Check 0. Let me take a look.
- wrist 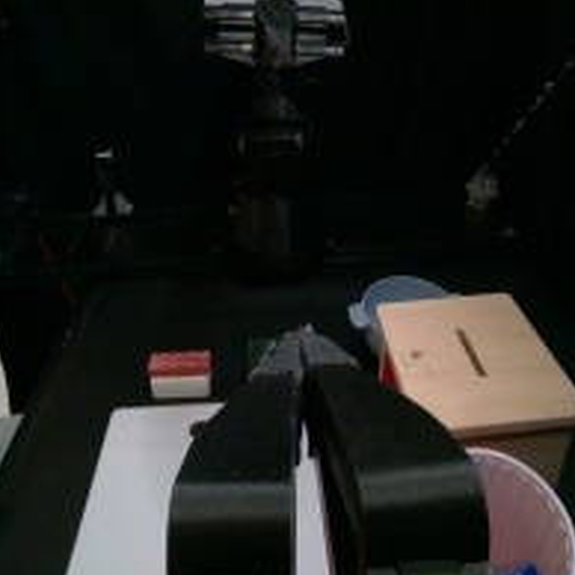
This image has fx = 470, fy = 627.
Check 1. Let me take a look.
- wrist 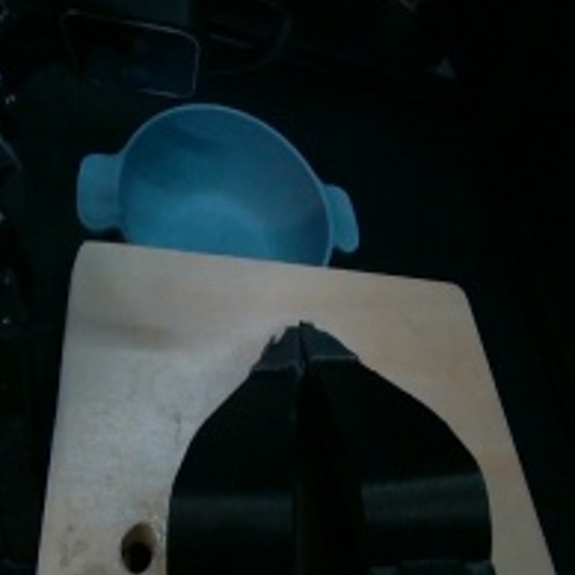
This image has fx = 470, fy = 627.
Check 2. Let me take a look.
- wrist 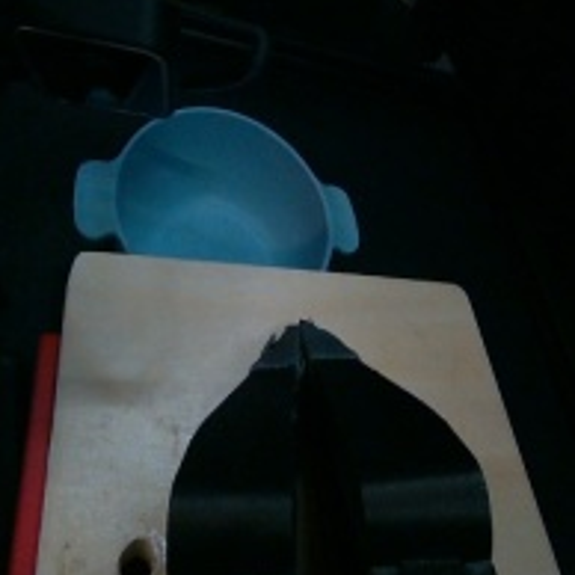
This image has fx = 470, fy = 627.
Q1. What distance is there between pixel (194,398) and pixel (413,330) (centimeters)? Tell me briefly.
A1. Roughly 10.0 cm in a straight line.

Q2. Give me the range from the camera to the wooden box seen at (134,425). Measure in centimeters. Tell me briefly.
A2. Approximately 14.6 cm.

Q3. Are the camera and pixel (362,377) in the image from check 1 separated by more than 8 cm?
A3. Yes

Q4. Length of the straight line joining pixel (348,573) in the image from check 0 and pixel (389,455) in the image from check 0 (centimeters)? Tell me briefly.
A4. Best guess: 3.4 cm.

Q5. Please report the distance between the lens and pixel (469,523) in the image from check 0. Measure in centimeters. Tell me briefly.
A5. Roughly 7.2 cm from the viewpoint.

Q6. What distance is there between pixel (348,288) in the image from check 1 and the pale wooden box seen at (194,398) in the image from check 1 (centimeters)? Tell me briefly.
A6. About 8.2 cm.

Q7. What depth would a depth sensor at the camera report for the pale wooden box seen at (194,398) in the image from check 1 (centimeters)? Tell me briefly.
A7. It's 15.7 cm away.

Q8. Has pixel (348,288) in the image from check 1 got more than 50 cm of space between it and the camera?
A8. No

